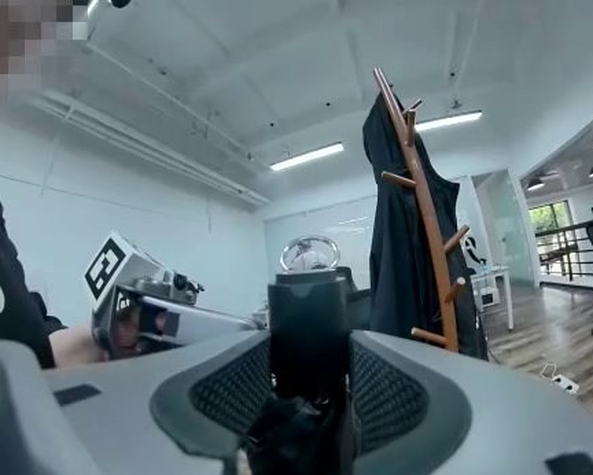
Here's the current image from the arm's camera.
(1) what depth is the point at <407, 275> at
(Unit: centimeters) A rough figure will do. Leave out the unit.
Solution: 48
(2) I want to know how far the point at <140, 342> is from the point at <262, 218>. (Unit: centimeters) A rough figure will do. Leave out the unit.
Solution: 463
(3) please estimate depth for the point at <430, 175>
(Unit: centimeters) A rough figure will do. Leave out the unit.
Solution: 50
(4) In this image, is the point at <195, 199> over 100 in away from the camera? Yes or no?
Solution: Yes.
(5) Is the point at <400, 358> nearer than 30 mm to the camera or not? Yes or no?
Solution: No.
